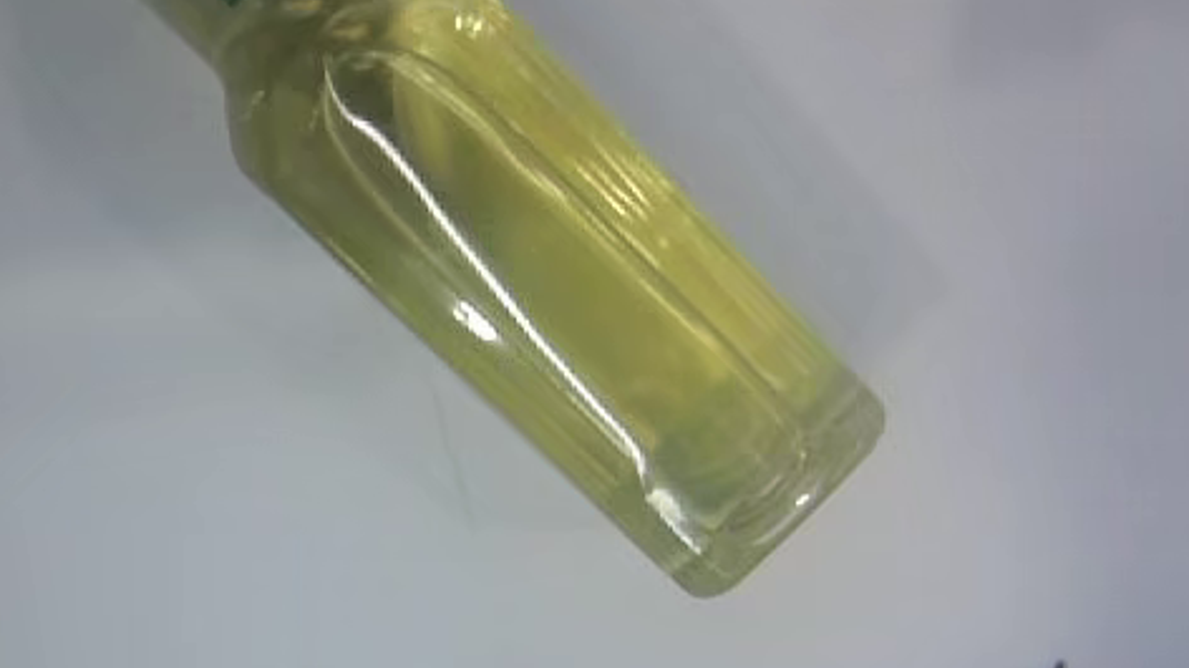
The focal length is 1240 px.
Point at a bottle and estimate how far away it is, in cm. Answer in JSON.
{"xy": [401, 114], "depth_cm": 23.5}
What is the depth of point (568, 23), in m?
0.294
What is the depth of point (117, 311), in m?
0.295
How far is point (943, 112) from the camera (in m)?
0.309
